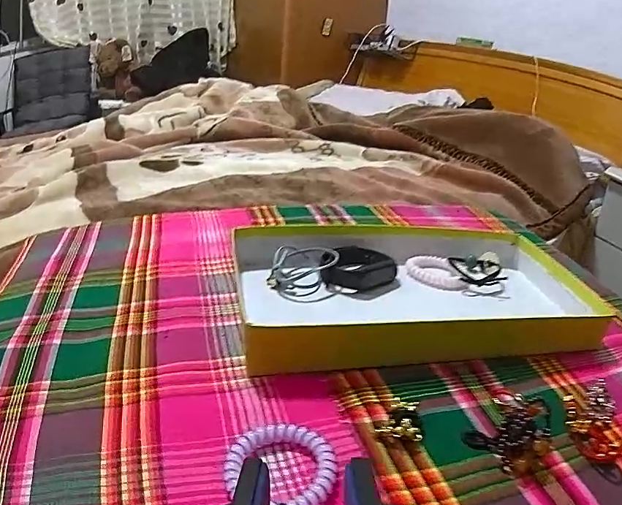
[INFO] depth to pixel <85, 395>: 0.220 meters.
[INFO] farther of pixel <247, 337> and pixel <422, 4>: Pixel <422, 4>.
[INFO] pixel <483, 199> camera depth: 0.842 meters.
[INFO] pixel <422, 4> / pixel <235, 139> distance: 1.367 meters.
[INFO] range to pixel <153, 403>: 0.219 meters.
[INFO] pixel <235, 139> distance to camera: 1.155 meters.
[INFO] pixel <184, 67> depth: 2.362 meters.
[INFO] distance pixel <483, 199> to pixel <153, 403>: 0.777 meters.
